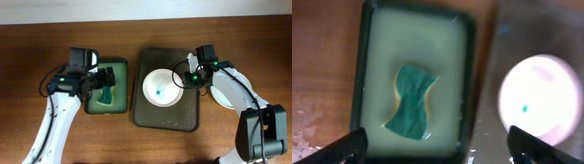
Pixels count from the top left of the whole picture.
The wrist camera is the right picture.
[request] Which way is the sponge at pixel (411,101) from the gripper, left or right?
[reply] Pretty sure it's left.
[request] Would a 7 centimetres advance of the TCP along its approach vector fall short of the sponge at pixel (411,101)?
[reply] yes
